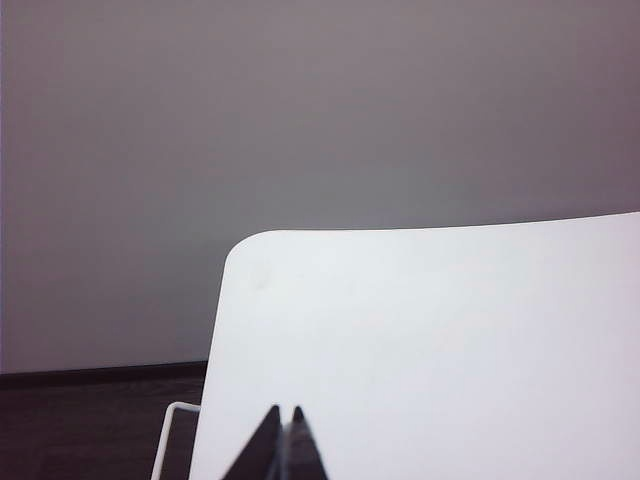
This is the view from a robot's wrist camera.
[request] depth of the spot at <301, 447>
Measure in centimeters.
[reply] 8.2 centimeters
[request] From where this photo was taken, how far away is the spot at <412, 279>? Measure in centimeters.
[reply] 42.7 centimeters
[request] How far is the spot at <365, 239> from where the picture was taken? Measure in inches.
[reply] 18.9 inches
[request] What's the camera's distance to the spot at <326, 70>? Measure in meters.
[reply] 0.722 meters
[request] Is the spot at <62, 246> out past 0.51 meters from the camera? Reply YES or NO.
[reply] YES
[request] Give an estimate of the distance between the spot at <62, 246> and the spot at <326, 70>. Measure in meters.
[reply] 0.617 meters
